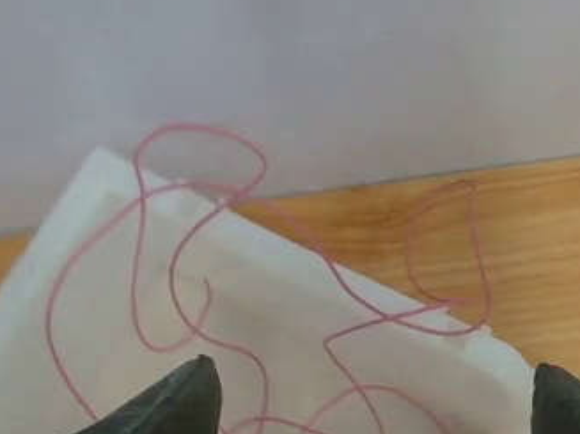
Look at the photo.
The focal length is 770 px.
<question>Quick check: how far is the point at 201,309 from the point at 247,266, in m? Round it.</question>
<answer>Close to 0.07 meters.</answer>
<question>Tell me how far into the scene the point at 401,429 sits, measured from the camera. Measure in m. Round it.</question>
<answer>I'd estimate 0.28 meters.</answer>
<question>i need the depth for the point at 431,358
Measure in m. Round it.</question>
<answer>0.23 meters from the camera.</answer>
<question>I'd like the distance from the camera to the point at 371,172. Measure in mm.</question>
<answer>Around 310 millimeters.</answer>
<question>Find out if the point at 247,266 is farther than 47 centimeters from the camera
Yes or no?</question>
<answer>no</answer>
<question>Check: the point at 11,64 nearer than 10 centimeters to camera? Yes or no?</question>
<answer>no</answer>
